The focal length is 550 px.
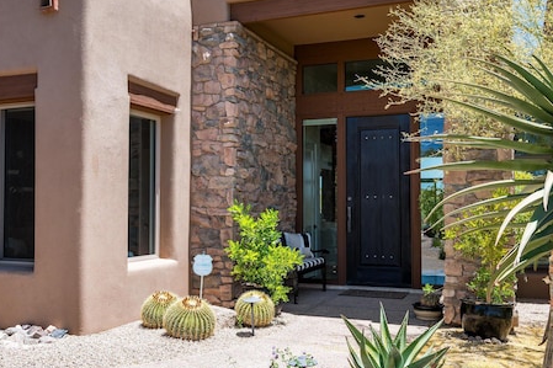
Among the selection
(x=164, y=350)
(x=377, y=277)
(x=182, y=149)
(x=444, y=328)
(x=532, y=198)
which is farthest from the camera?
(x=377, y=277)

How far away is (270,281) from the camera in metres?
7.04

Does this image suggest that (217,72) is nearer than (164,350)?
No

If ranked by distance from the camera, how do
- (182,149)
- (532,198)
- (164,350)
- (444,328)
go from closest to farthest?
1. (532,198)
2. (164,350)
3. (444,328)
4. (182,149)

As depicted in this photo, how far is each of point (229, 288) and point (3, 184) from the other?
3.13 meters

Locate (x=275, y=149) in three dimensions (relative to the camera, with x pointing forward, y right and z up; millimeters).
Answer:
(8966, -19, 557)

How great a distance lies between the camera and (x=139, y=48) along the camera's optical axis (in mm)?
6789

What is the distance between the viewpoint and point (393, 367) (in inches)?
123

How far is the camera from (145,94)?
6.97 m

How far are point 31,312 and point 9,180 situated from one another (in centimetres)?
165

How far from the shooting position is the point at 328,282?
31.6 feet

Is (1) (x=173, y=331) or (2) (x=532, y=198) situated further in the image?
(1) (x=173, y=331)

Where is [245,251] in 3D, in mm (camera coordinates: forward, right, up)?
(7154, -398, -880)

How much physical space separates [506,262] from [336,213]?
268 inches

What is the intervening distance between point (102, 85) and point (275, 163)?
348 cm

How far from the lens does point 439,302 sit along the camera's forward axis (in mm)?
6818

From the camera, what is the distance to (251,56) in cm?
822

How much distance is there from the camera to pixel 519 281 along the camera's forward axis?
8476 mm

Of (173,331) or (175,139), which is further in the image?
(175,139)

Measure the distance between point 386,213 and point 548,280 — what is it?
21.4 ft

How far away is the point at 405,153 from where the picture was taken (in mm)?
9168

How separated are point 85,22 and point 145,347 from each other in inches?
139

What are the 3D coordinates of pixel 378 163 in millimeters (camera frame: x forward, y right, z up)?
(9323, 1724, 351)
